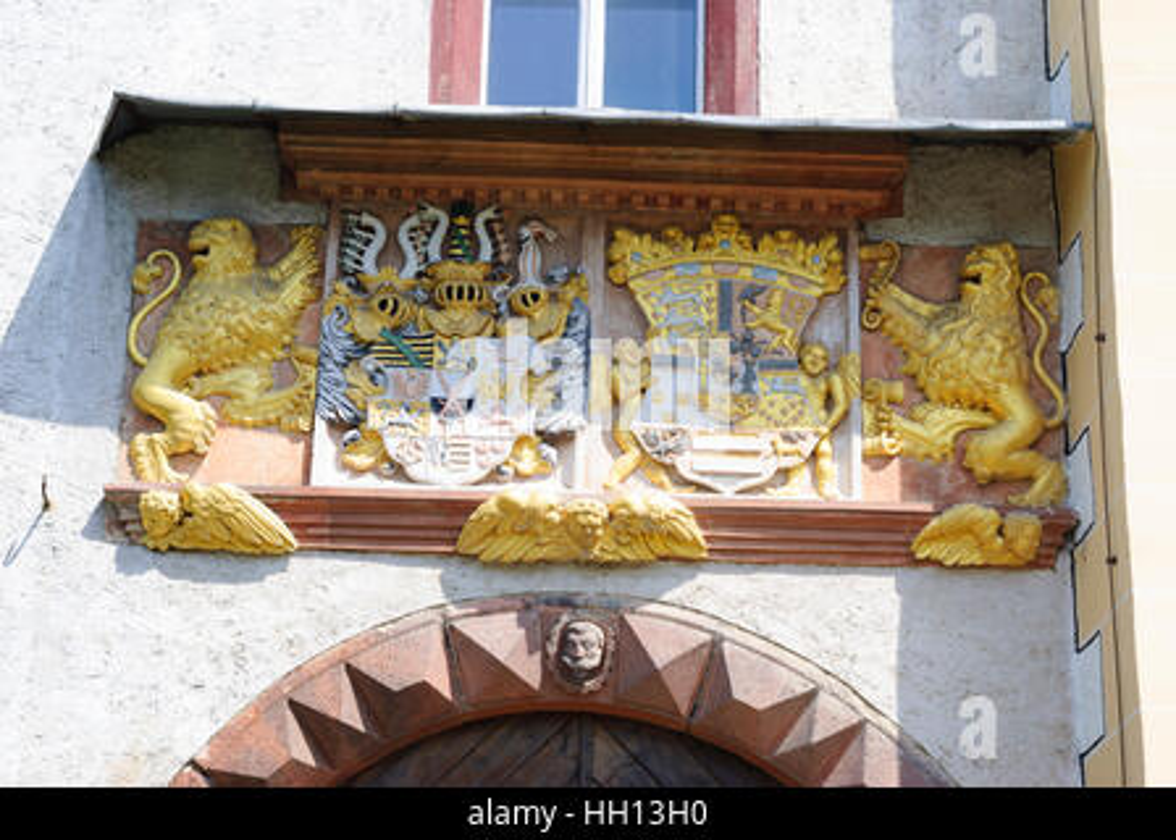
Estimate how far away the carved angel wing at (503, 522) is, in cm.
871.1
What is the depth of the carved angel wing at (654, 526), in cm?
869.5
